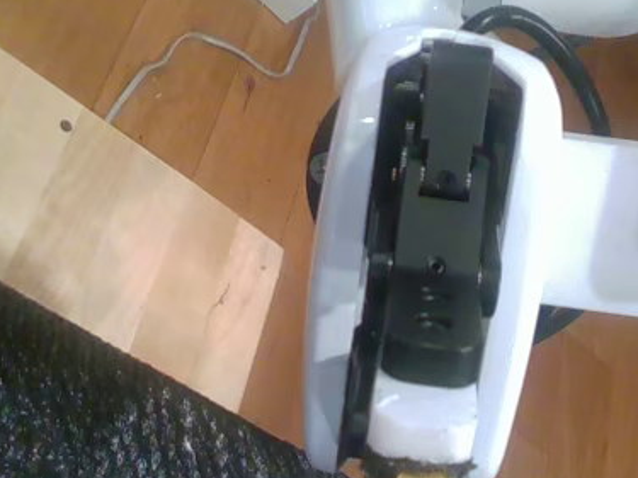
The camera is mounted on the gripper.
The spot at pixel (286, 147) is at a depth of 198 cm.
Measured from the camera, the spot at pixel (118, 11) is 182 cm away.
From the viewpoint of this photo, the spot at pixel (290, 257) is 190 cm away.
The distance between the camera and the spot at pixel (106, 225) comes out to 69 cm.
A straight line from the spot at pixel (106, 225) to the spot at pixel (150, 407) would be 18 cm long.
